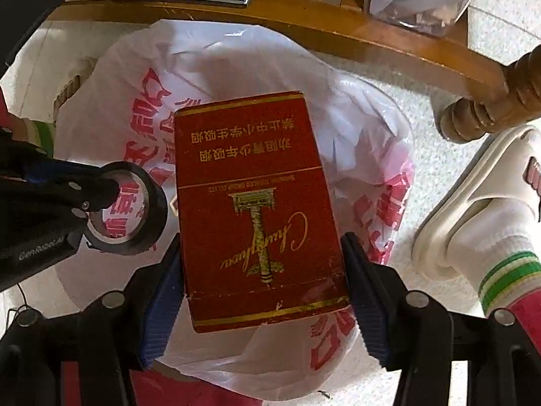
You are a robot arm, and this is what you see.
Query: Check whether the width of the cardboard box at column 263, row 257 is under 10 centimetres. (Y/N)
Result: Y
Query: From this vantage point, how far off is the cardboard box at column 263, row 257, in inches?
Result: The depth is 3.9 inches.
